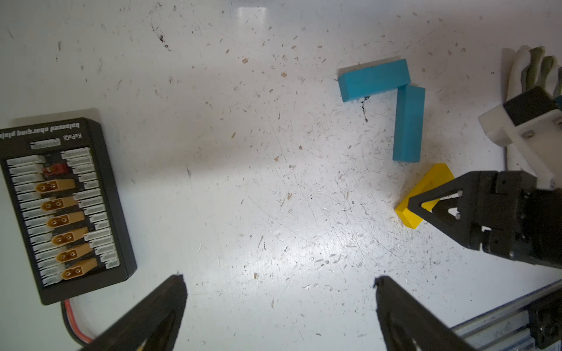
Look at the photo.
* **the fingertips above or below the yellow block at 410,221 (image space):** Below.
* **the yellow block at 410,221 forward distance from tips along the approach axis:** 140 millimeters.
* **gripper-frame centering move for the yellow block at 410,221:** Right by 170 millimeters and down by 78 millimeters.
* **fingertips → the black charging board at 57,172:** 212 millimeters.
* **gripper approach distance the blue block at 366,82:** 194 millimeters.
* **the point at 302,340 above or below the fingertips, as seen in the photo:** Below.
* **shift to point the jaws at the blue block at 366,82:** Right by 103 millimeters and up by 74 millimeters.
